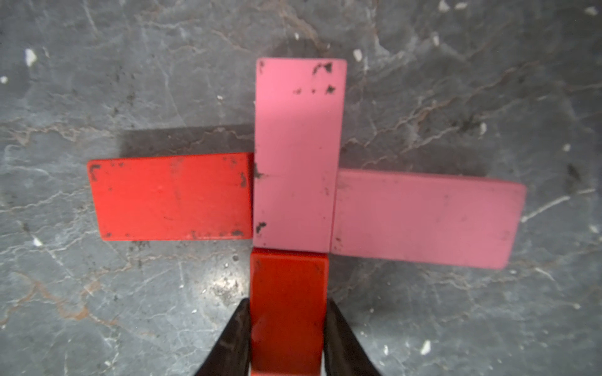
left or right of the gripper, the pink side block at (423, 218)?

Right.

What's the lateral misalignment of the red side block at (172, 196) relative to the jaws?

Left by 1.7 in.

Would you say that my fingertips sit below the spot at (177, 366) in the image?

No.

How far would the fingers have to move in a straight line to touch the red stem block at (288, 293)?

Around 0.9 in.

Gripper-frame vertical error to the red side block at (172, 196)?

Up by 2.0 in.

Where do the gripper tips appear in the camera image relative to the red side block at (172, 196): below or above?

Below.

